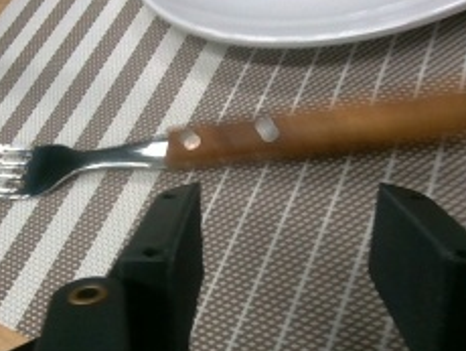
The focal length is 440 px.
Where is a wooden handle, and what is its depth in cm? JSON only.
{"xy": [339, 130], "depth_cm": 13.2}
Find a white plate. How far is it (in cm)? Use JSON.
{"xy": [262, 3], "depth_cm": 17.4}
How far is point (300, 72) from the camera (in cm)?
16.3
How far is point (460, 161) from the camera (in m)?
0.13
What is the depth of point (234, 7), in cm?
16.9
